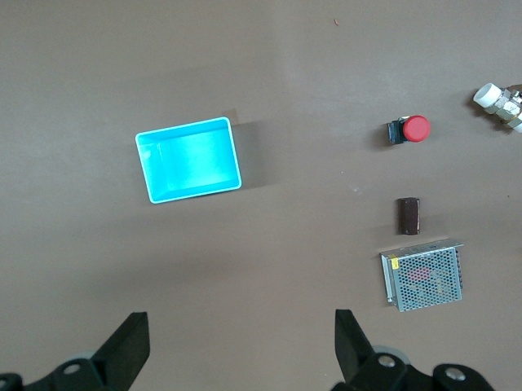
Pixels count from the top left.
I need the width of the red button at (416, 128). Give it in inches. 1.6 inches
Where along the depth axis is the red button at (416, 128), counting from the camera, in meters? 0.464 meters
